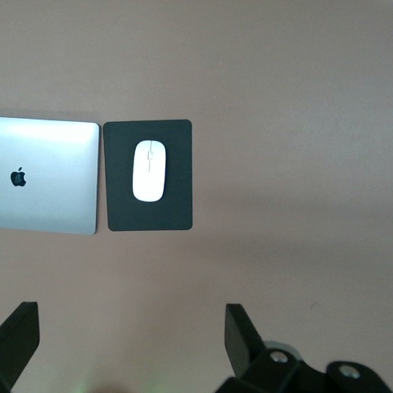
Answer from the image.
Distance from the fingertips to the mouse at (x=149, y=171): 17 in.
